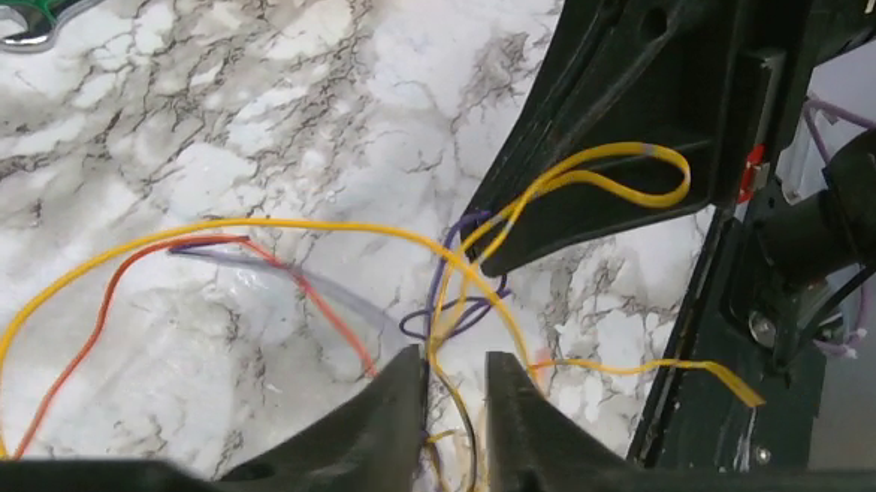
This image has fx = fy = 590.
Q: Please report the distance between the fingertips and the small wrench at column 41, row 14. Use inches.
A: approximately 9.9 inches
